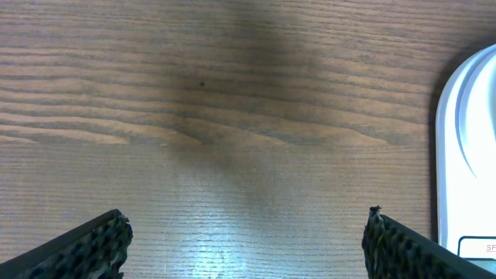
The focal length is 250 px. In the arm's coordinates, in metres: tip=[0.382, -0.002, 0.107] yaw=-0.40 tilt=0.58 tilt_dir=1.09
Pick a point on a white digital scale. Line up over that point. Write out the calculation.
White digital scale: at (466, 121)
Going straight down, the gripper lands at: (240, 196)
Gap right in the image ~ 0.172 m
Gap up in the image ~ 0.062 m
Image right, in the arm's axes = (cos(yaw), sin(yaw)) = (cos(-0.40), sin(-0.40)) = (0.921, -0.389)
Image up, in the arm's axes = (-sin(yaw), cos(yaw)) = (0.389, 0.921)
Move = gap right * image right + gap up * image up = 0.172 * (0.921, -0.389) + 0.062 * (0.389, 0.921) = (0.183, -0.010) m
Goal = tip + move = (0.382, -0.002) + (0.183, -0.010) = (0.565, -0.012) m
Length of the move = sqrt(0.183**2 + (-0.010)**2) = 0.183 m
Lined up to begin with (within 0.02 m)? 0.183 >= 0.02, so no
